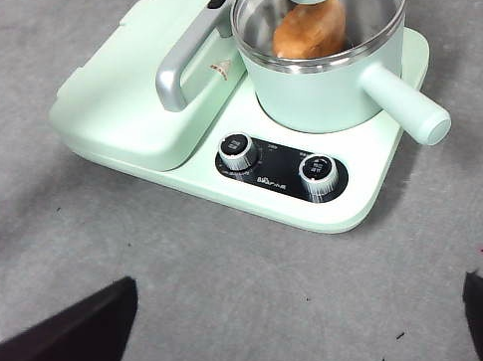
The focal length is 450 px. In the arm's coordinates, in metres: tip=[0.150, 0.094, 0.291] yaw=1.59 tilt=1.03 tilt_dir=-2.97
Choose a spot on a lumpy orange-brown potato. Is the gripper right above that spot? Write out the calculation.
Lumpy orange-brown potato: pixel (310, 32)
Spot straight below the gripper: below the image
Error right in the image: about -0.023 m
Error up in the image: about 0.294 m
Image right, in the arm's axes = (cos(yaw), sin(yaw)) = (cos(1.59), sin(1.59)) = (-0.019, 1.000)
Image up, in the arm's axes = (-sin(yaw), cos(yaw)) = (-1.000, -0.019)
Move = error right * image right + error up * image up = -0.023 * (-0.019, 1.000) + 0.294 * (-1.000, -0.019) = (-0.294, -0.029) m
Goal = tip + move = (0.150, 0.094) + (-0.294, -0.029) = (-0.144, 0.065) m
Length of the move = sqrt((-0.294)^2 + (-0.029)^2) = 0.295 m
Lined up (within 0.02 m)? 0.295 >= 0.02, so no
